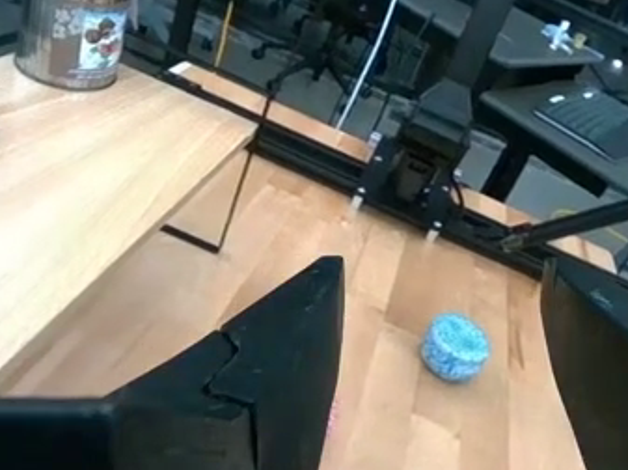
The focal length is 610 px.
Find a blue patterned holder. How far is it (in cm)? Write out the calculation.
Position in the image: (457, 349)
Edge pixels: (426, 330), (481, 366)
Apparent size = √((481 − 426)² + (366 − 330)²) = 66 px
True size ≈ 6.0 cm
Distance = focal length × true size / apparent size = 610 × 6.0 / 66 = 55.5 cm
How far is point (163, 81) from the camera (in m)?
0.56
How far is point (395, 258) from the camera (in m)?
0.72
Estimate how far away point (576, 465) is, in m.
0.55
